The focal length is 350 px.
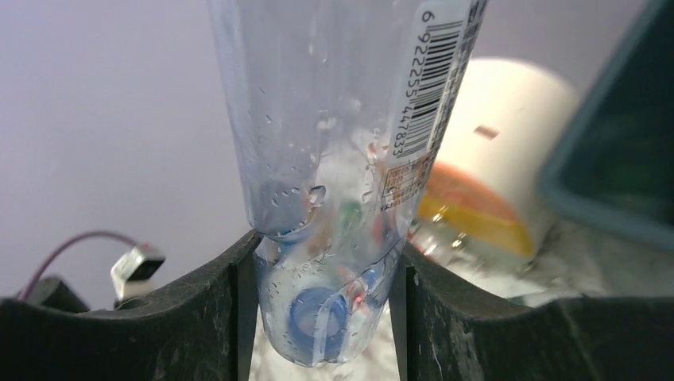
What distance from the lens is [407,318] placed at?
0.330 ft

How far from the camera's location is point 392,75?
6.8cm

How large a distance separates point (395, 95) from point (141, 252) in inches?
17.41

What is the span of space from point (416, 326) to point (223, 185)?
80.8 centimetres

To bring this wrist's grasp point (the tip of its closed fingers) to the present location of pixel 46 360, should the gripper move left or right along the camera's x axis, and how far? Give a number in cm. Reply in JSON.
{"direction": "left", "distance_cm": 2.7}

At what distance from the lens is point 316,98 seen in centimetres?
7.0

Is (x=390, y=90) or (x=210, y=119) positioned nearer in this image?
(x=390, y=90)

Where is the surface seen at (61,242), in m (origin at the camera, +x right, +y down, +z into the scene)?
(-0.537, 0.096, 0.657)

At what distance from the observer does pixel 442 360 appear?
69mm

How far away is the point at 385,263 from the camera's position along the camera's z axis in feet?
0.354

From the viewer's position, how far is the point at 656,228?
0.153 meters

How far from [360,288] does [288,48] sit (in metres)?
0.073

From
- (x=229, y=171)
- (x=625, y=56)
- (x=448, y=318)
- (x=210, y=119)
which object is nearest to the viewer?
(x=448, y=318)

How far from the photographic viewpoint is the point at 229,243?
2.871ft

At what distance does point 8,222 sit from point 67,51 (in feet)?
1.058

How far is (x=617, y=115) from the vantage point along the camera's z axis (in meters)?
0.219

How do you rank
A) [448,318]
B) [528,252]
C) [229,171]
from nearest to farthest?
[448,318]
[528,252]
[229,171]

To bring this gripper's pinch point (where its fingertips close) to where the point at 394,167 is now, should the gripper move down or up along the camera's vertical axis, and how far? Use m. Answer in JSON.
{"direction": "up", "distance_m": 0.024}

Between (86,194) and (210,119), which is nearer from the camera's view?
(86,194)

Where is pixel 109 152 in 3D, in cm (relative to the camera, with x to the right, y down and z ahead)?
(-45.6, -8.1, 67.6)

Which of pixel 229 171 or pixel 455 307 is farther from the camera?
pixel 229 171

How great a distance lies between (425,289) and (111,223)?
0.792m

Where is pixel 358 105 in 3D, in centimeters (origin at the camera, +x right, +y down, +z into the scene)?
(0.4, -1.8, 7.1)

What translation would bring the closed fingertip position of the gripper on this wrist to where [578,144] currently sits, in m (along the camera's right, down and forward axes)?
(0.147, -0.047, 0.050)

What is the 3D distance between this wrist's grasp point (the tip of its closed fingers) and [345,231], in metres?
0.059

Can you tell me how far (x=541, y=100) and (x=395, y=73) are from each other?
0.389 metres

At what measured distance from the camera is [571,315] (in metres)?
0.036
